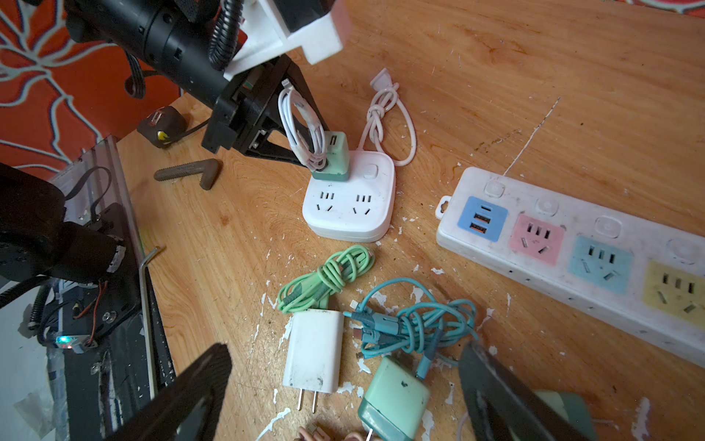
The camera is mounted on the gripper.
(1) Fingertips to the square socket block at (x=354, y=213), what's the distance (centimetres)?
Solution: 17.3 centimetres
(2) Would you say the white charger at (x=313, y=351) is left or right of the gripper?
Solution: left
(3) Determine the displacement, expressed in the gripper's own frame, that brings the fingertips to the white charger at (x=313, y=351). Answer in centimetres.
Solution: left 2.5 centimetres, then down 10.8 centimetres, then forward 7.9 centimetres
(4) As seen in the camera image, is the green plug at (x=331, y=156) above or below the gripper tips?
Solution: above
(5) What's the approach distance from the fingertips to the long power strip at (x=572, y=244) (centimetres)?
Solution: 10.2 centimetres
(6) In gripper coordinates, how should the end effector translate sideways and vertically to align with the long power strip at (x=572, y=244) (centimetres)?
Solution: right 18.5 centimetres, then down 2.3 centimetres
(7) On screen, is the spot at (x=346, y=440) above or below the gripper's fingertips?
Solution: below
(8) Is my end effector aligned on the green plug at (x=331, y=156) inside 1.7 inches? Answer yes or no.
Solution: yes
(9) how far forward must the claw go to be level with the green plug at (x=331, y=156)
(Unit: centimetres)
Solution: 18.4 centimetres
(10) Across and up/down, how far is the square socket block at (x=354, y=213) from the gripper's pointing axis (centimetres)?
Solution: right 1.4 centimetres, then down 3.0 centimetres
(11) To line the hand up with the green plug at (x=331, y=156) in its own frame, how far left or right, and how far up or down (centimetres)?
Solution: left 1.0 centimetres, then up 2.3 centimetres
